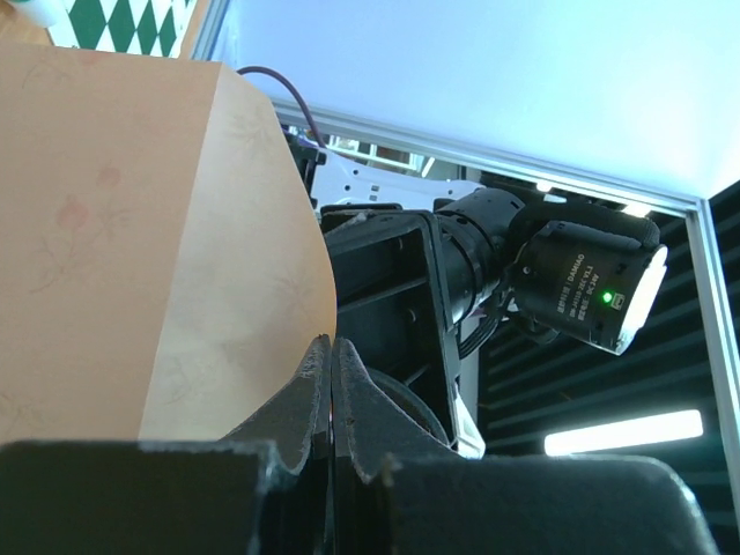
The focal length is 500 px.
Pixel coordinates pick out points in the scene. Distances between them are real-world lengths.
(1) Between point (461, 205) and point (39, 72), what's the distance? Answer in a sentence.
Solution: The distance from point (461, 205) to point (39, 72) is 20.4 centimetres.
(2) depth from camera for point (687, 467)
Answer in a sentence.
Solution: Point (687, 467) appears at a camera distance of 233.8 centimetres.
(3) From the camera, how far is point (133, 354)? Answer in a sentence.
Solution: Relative to the camera, point (133, 354) sits at a depth of 13.6 centimetres.
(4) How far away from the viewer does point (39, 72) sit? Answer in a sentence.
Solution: Seen from the camera, point (39, 72) lies at a depth of 15.0 centimetres.
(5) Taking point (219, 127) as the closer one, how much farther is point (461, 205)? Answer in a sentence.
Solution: From the camera, point (461, 205) is more distant than point (219, 127) by 13.1 centimetres.
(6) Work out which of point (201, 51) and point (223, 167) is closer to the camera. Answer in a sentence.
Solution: Between point (201, 51) and point (223, 167), the one that comes first in depth is point (223, 167).
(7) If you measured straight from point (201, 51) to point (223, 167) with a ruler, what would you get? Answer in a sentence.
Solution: The estimated distance from point (223, 167) to point (201, 51) is 48.6 centimetres.
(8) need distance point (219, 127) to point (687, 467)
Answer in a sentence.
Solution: The distance from point (219, 127) to point (687, 467) is 279.4 centimetres.
